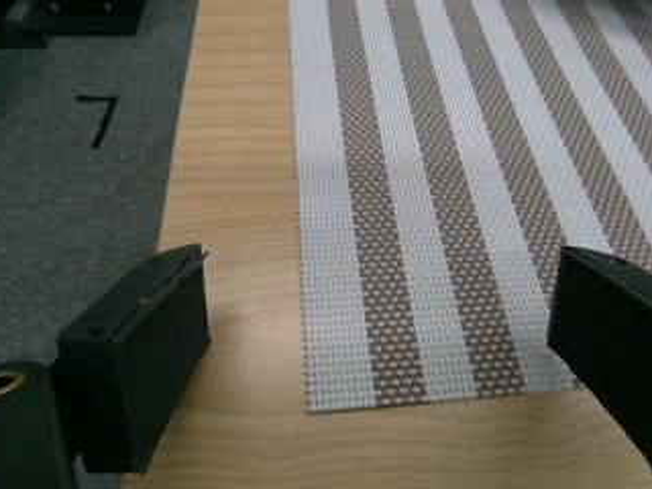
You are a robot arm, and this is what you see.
- Is point (80, 92) more remote from the camera than point (394, 186)? Return a boolean.
- True
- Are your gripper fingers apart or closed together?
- Your gripper fingers are apart.
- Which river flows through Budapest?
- The Danube
- Depth estimate for the grey floor located at (98, 115), please.
- Around 1.019 meters
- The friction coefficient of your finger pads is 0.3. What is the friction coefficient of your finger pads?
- 0.3
- Please compare point (135, 31) and point (322, 247) and say which is nearer to the camera.
- Point (322, 247)
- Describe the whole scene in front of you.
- A woven mat with brown and white stripes lies flat on a pale wood-grain surface. Your two black gripper fingers reach in from the lower left and right with nothing between them. On the left is a dark grey floor with a small black mark shaped like a 7.
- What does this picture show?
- It shows a brown and white striped woven mat on a light wooden surface, with your black gripper fingers at the lower edges.
